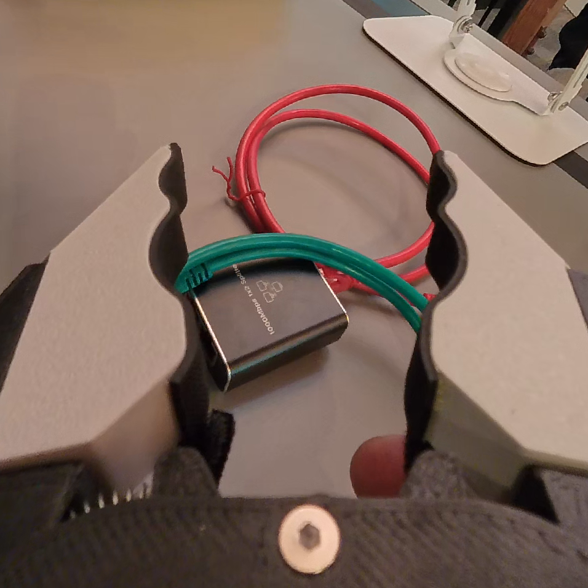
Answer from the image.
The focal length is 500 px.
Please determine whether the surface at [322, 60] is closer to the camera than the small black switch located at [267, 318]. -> No.
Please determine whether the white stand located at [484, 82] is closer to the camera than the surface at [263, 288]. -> No.
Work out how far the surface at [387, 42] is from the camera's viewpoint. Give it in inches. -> Roughly 17.3 in.
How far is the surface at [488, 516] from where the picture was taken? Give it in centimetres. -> Roughly 5.6 cm.
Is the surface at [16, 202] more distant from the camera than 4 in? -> Yes.
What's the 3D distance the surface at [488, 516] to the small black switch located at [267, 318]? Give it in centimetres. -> Roughly 15.4 cm.
